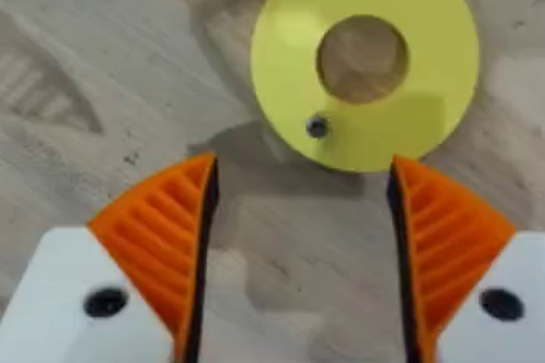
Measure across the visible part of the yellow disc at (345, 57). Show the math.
Real size ≈ 8.7 cm
Edge pixels: (252, 57), (477, 57)
Size in the image = 477 − 252 = 225 px
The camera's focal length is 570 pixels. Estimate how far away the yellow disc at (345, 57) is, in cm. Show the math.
Distance from the camera = focal length × real size / size in the image = 570 × 8.7 / 225 = 22.0 cm
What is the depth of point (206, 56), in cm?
24.1
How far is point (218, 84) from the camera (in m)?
0.243
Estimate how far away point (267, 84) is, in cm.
22.5
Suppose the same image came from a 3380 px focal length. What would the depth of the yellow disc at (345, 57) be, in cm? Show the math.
Distance from the camera = focal length × real size / size in the image = 3380 × 8.7 / 225 = 130.7 cm
